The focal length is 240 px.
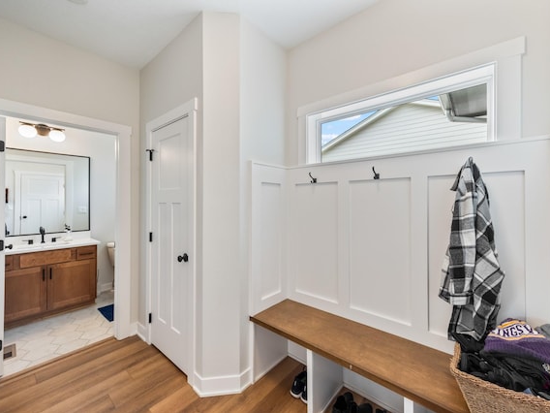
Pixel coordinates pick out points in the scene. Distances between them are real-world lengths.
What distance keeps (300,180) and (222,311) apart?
114 centimetres

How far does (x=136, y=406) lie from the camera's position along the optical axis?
1.59m

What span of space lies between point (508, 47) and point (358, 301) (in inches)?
64.0

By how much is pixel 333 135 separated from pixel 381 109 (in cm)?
40

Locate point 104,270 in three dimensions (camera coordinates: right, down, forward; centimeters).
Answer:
(-252, 96, 362)

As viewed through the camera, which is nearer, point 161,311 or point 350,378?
point 350,378

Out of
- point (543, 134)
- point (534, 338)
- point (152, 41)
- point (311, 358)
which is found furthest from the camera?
point (152, 41)

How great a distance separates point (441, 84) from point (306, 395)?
2185 mm

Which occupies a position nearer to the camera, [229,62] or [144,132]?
[229,62]

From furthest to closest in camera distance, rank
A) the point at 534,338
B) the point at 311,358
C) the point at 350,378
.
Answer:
the point at 350,378 → the point at 311,358 → the point at 534,338

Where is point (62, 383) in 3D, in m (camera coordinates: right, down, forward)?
(-1.56, 1.30, 1.81)

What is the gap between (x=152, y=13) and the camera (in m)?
1.74

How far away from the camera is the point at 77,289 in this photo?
9.92ft

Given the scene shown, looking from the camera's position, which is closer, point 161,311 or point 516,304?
point 516,304

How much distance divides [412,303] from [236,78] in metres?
1.88

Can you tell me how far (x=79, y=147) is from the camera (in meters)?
3.43

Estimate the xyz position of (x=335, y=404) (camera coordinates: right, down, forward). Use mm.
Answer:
(389, 1262, 1505)

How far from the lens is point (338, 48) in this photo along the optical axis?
1.77m

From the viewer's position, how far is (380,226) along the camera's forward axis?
1.54 meters

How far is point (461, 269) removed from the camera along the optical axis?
1098mm

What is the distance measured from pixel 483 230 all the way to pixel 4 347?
3.86m

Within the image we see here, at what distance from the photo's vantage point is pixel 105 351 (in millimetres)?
2198

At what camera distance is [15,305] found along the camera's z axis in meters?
2.60
